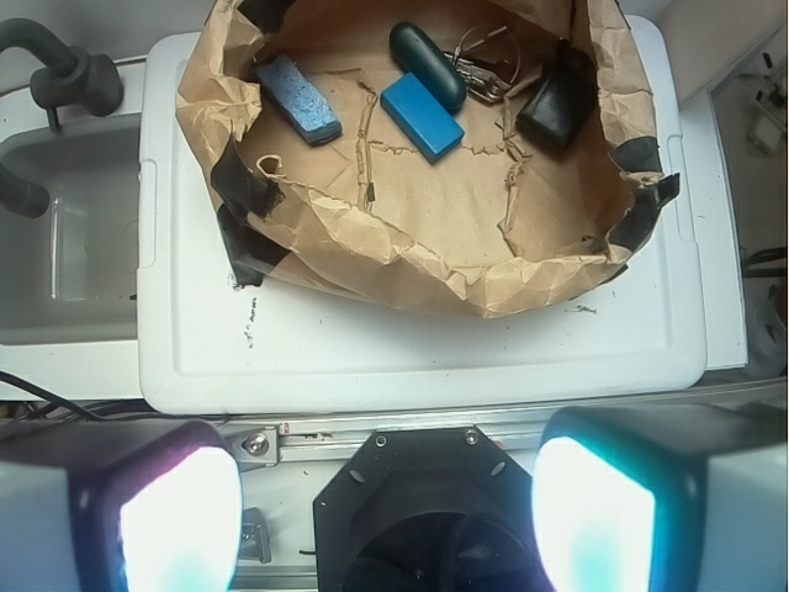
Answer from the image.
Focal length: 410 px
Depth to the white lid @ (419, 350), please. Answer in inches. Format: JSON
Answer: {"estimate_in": 11.4}
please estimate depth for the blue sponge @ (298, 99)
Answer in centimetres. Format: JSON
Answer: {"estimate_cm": 27.7}
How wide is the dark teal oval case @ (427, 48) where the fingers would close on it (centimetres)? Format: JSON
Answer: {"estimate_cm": 2.5}
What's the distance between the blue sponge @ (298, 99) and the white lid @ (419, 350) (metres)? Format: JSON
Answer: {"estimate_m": 0.195}
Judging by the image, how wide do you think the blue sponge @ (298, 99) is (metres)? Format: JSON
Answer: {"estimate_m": 0.029}
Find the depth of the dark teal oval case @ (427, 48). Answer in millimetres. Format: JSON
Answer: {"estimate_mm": 278}
